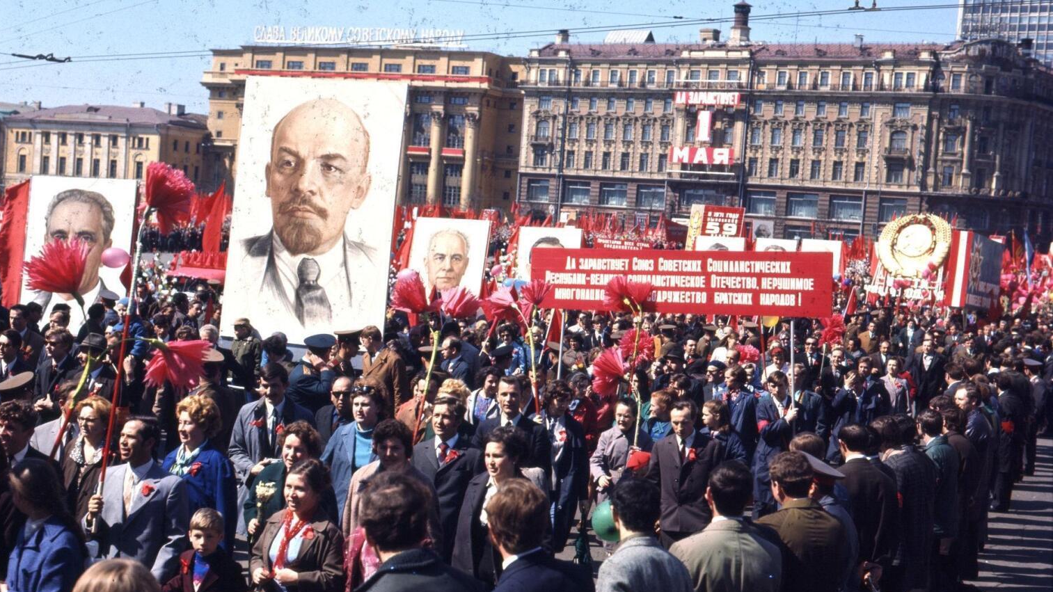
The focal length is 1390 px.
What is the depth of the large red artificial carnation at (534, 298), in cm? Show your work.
Edges: (552, 285), (525, 318)
Physical size ≈ 33.7 cm
Size in pixels = √((552 - 525)² + (318 - 285)²) = 43 px
Depth = focal length × physical size / size in pixels = 1390 × 33.7 / 43 = 1089.4 cm
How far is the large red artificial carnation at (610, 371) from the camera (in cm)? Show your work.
Edges: (609, 347), (609, 397)
Physical size ≈ 34.6 cm
Size in pixels = 397 - 347 = 50 px
Depth = focal length × physical size / size in pixels = 1390 × 34.6 / 50 = 961.9 cm
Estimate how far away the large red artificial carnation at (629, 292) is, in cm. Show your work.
Edges: (604, 295), (654, 295)
Physical size ≈ 38.5 cm
Size in pixels = 654 - 604 = 50 px
Depth = focal length × physical size / size in pixels = 1390 × 38.5 / 50 = 1070.3 cm
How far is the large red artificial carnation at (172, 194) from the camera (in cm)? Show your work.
Edges: (164, 163), (164, 234)
Physical size ≈ 34.4 cm
Size in pixels = 234 - 163 = 71 px
Depth = focal length × physical size / size in pixels = 1390 × 34.4 / 71 = 673.5 cm
